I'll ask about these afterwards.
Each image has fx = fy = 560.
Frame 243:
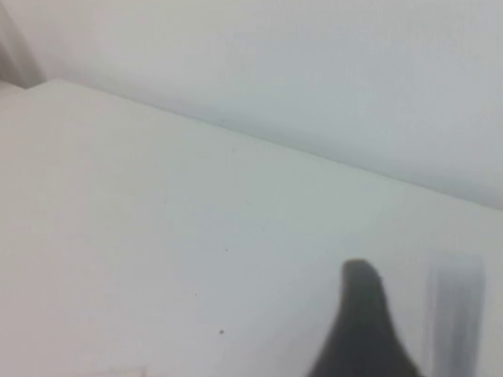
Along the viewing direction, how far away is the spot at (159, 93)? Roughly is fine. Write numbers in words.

Twenty-seven inches

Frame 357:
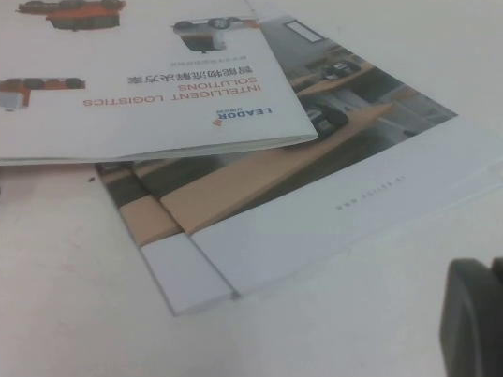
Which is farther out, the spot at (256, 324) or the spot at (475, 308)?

The spot at (256, 324)

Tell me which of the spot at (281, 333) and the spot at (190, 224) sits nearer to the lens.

The spot at (281, 333)

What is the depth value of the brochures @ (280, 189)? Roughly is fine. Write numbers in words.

Thirteen inches

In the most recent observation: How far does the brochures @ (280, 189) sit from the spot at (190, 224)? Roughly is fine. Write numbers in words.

Two inches

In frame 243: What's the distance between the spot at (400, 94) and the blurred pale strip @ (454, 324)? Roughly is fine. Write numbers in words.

Eight inches

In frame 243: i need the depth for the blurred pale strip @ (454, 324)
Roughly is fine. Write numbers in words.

Fourteen inches

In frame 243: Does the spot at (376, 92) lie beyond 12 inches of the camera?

Yes

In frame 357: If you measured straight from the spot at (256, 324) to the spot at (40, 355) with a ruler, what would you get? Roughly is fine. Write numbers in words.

Four inches

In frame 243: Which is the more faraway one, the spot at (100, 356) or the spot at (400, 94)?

The spot at (400, 94)

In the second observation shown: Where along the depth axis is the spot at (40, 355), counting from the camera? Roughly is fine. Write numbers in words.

Ten inches

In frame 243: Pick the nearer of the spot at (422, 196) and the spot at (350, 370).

The spot at (350, 370)

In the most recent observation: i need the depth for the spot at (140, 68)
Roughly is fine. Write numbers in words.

Seventeen inches

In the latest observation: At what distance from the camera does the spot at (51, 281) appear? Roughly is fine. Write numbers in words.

Eleven inches

